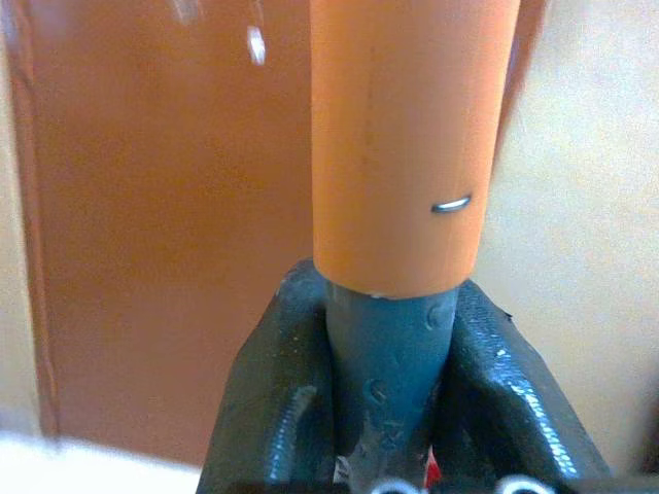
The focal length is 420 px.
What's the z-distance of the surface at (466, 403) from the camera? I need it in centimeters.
6.2 centimeters or so.
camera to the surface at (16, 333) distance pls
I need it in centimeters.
Estimated at 89.8 centimeters.
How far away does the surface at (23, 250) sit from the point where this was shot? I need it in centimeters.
About 82.2 centimeters from the camera.
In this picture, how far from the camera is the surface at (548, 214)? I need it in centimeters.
About 73.6 centimeters from the camera.
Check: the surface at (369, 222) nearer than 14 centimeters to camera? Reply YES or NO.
YES
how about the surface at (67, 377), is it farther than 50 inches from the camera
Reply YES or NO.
NO
